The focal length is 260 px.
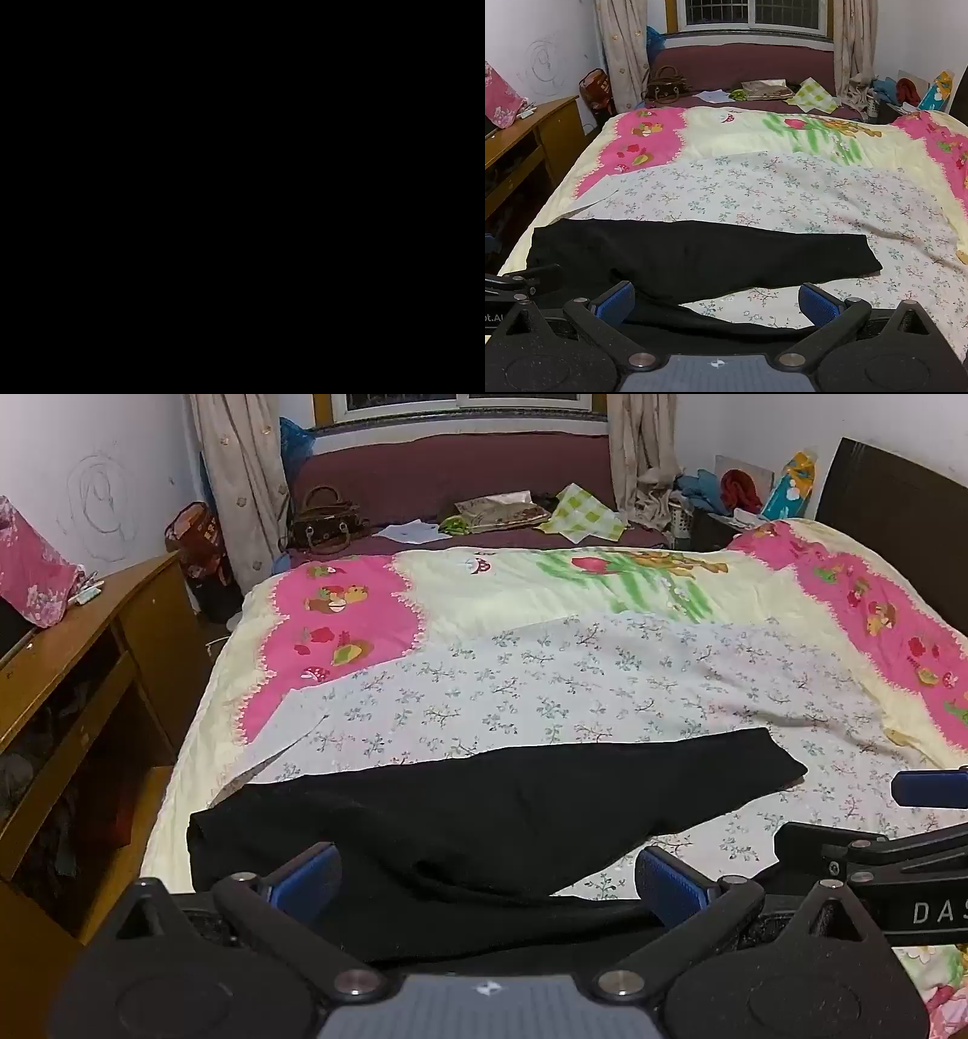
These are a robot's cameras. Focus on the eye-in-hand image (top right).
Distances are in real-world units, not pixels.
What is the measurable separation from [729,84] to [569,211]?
1.69 m

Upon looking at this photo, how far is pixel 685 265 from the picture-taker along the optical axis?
0.48 meters

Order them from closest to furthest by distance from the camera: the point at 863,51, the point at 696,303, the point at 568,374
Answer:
1. the point at 568,374
2. the point at 696,303
3. the point at 863,51

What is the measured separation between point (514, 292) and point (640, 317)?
330 millimetres

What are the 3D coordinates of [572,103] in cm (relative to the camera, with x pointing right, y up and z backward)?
(-79.7, 50.7, -111.2)

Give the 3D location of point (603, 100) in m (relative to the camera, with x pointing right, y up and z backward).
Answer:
(-1.019, 0.825, -1.872)

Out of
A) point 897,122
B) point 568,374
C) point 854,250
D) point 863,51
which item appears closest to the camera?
point 568,374

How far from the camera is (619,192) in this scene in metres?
0.68

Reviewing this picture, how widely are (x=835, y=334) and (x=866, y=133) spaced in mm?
1056

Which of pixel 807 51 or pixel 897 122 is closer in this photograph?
pixel 897 122

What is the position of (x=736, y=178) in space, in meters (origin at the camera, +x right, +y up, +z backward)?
(0.026, 0.048, -0.708)

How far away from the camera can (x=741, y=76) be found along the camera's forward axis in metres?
1.91

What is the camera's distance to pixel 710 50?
6.060 ft

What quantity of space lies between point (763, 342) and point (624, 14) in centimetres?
222.5

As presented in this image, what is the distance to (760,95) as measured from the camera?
1.79m

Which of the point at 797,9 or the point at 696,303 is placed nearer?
the point at 696,303

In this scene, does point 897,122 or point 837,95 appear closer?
point 897,122

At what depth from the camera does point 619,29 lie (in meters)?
1.59

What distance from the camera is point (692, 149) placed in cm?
81.2

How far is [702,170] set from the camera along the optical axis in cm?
73.7

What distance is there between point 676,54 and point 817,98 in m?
1.17

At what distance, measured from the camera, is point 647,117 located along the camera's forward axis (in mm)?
1028

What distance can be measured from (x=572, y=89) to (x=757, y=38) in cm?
155.0
